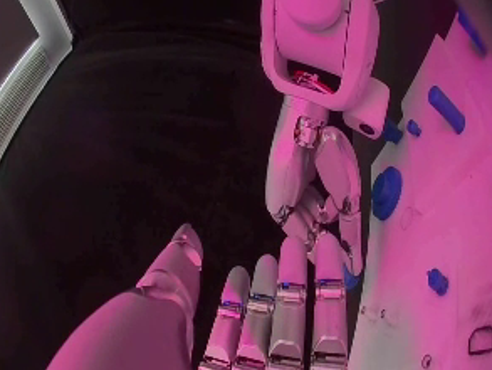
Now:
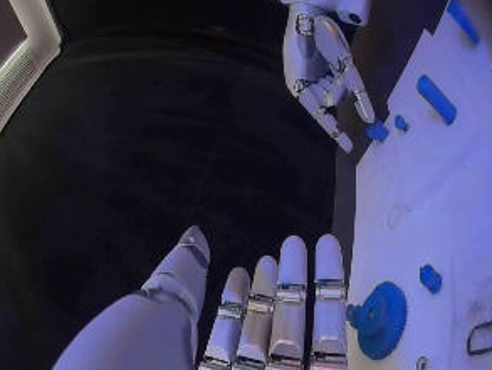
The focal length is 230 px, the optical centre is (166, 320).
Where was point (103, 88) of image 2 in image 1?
[117, 85]
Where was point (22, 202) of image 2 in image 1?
[39, 199]
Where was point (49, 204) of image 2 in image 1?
[66, 200]
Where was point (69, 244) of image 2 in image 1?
[87, 240]
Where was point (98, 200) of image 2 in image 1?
[114, 197]
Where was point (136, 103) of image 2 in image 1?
[151, 100]
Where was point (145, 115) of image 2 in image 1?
[159, 111]
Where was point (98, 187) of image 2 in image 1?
[114, 184]
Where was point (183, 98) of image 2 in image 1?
[197, 94]
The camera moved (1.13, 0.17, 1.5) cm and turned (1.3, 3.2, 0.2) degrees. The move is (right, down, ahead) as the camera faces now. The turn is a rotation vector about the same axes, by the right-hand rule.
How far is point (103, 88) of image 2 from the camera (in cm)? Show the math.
In image 1: (117, 85)
Lens distortion: too large to triangulate
Depth ≈ 84.7 cm
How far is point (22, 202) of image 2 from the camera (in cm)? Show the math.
In image 1: (39, 199)
Lens distortion: too large to triangulate
Depth ≈ 80.8 cm
